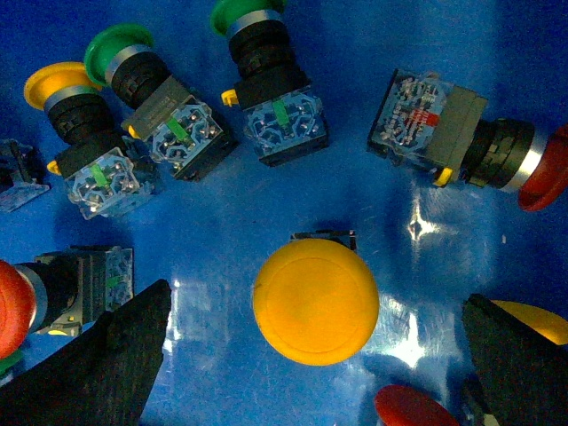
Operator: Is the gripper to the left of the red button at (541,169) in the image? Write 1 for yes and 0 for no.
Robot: 1
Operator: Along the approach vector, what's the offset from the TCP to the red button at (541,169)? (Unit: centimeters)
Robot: 4.3 centimeters
